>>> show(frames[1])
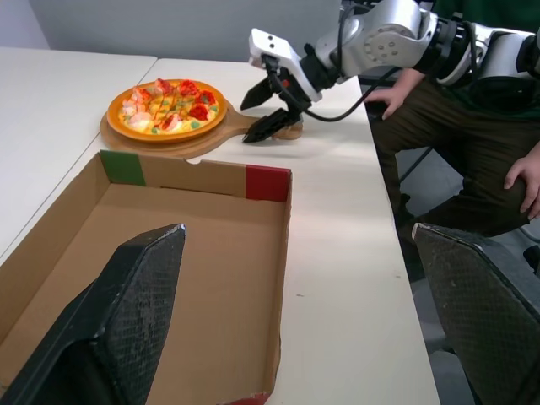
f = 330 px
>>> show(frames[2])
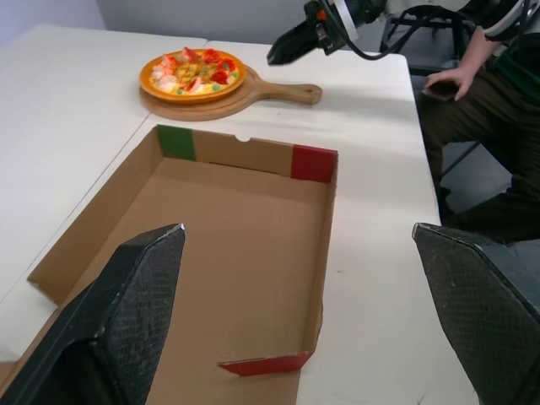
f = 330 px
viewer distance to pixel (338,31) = 38.1 centimeters
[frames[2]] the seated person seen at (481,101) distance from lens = 101.1 centimeters
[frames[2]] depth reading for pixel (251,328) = 26.7 centimeters
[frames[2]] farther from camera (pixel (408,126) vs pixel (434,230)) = Pixel (408,126)
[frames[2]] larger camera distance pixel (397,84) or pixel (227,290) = Pixel (397,84)
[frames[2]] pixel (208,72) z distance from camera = 50.8 centimeters
